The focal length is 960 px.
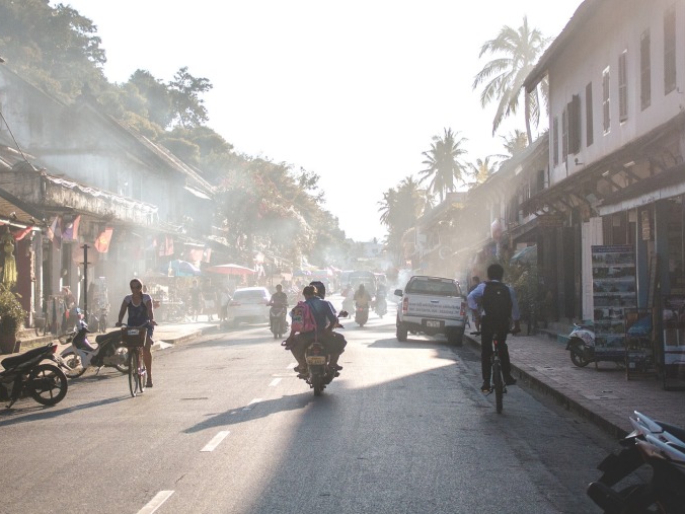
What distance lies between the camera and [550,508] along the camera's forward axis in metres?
7.26

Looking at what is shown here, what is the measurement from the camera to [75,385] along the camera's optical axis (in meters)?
17.3

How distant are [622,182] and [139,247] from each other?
70.7 feet

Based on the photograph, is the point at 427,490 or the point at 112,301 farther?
the point at 112,301

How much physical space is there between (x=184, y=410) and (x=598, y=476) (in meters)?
6.44

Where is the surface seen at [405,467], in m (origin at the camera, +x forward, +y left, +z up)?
(8.77, -0.58, -1.93)

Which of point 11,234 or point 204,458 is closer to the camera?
point 204,458

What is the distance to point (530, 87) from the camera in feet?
112

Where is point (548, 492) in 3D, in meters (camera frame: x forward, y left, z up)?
(7.85, -1.68, -1.92)

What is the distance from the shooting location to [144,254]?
39.8 m

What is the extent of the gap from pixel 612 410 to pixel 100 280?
26.0 metres

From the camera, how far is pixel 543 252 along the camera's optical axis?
3371 centimetres

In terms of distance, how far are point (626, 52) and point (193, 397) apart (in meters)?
14.0

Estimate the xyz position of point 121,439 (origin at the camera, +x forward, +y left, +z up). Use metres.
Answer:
(10.61, 2.47, -2.03)

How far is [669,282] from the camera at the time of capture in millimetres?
16054

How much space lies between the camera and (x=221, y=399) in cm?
1432

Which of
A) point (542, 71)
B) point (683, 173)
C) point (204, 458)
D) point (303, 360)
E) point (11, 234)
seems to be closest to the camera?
point (204, 458)

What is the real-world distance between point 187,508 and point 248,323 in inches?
1410

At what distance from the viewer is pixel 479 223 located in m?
66.6

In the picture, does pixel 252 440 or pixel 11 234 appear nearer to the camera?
pixel 252 440

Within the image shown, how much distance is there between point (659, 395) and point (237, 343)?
17.0m

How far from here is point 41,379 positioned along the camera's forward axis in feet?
46.3

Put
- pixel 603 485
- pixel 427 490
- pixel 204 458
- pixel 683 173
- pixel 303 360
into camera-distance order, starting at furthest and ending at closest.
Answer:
pixel 303 360
pixel 683 173
pixel 204 458
pixel 427 490
pixel 603 485
